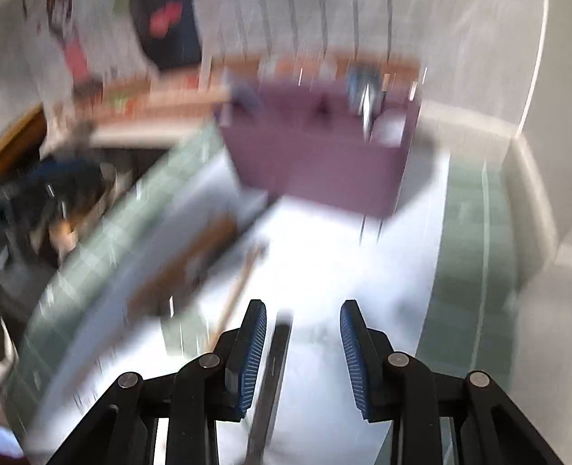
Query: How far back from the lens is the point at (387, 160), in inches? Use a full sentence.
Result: Seen from the camera, the point at (387, 160) lies at a depth of 7.8 inches.
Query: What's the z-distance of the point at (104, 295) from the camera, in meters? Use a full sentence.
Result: The range from the camera to the point at (104, 295) is 0.253 meters.
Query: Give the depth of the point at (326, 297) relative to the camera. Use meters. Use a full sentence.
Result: The camera sees the point at (326, 297) at a depth of 0.221 meters.
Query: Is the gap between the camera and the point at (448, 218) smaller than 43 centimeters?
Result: Yep
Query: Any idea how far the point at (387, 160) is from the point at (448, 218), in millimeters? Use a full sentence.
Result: A straight line from the point at (387, 160) to the point at (448, 218) would be 109 millimeters long.
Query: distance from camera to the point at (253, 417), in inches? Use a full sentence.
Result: In this image, the depth of the point at (253, 417) is roughly 6.6 inches.
